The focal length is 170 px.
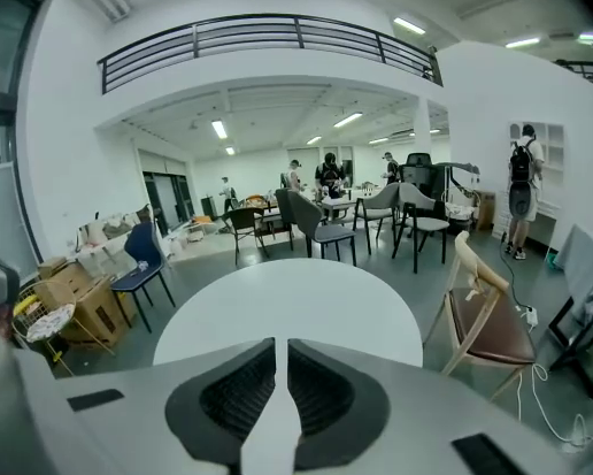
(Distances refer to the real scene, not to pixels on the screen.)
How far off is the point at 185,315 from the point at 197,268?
2161 mm

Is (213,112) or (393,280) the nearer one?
(393,280)

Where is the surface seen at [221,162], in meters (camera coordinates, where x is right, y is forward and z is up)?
(-2.510, 5.393, 2.601)

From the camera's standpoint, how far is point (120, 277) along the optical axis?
1116mm

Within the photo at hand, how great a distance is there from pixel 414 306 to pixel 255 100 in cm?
416.5

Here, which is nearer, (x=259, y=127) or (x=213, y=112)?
(x=213, y=112)

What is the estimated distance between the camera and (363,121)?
4718 millimetres

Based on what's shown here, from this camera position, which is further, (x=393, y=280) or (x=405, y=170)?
(x=405, y=170)

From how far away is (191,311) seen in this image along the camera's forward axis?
359 mm

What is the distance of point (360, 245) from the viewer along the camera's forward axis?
2.333m

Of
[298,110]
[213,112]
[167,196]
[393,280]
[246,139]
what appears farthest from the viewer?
[246,139]

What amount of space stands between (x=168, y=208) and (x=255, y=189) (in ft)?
9.438

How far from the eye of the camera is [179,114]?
8.786 feet

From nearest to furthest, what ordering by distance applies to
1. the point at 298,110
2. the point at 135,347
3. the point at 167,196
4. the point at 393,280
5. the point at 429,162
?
the point at 135,347 → the point at 393,280 → the point at 429,162 → the point at 298,110 → the point at 167,196

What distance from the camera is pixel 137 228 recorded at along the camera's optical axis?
4.119 ft

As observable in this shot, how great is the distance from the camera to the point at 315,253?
7.261 ft

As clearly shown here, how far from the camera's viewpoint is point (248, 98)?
287.8cm

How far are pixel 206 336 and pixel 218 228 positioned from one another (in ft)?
18.847

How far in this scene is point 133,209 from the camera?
2391 mm

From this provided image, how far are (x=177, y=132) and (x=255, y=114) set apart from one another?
2.032 m

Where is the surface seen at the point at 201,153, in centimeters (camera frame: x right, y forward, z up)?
(-317.9, 518.7, 296.0)

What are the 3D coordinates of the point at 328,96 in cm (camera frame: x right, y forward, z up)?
(70.8, 308.9, 291.3)

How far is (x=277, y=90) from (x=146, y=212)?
10.258 ft
